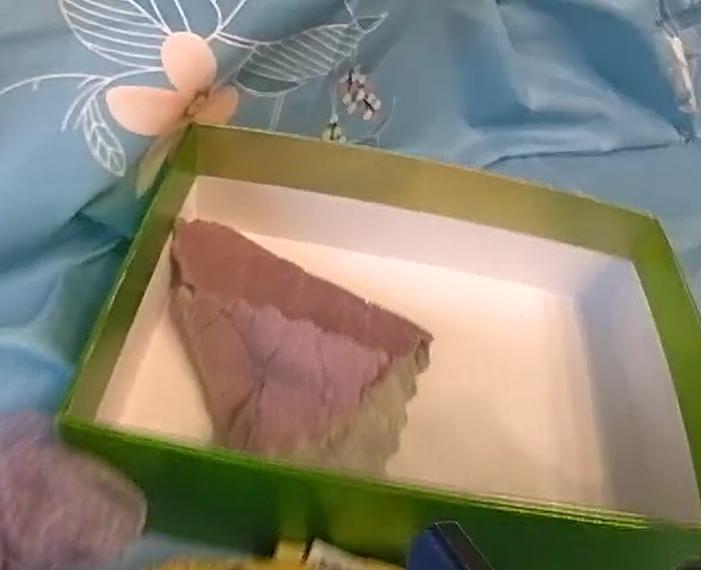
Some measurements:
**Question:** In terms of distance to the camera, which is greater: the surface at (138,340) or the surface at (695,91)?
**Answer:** the surface at (695,91)

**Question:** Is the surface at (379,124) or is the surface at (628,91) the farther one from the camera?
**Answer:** the surface at (628,91)

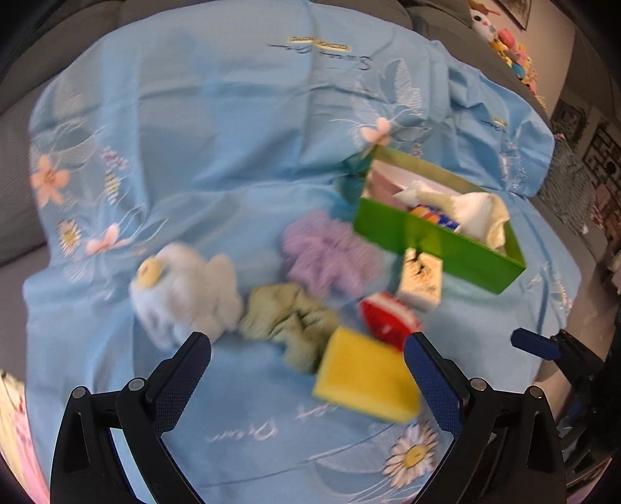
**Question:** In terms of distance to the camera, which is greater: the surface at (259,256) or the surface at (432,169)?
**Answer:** the surface at (432,169)

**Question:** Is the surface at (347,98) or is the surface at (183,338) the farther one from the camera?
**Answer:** the surface at (347,98)

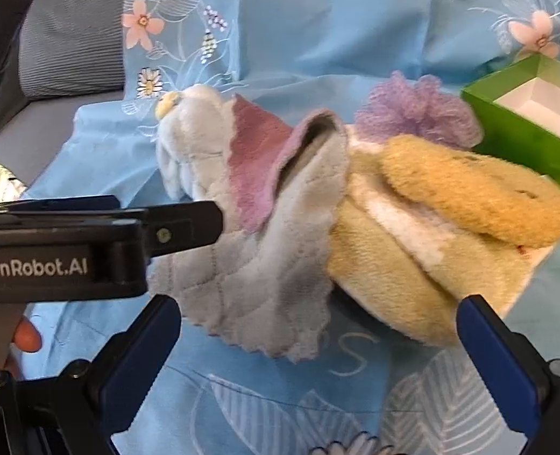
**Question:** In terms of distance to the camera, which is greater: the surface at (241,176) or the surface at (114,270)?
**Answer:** the surface at (241,176)

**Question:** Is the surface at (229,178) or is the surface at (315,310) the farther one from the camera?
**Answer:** the surface at (229,178)

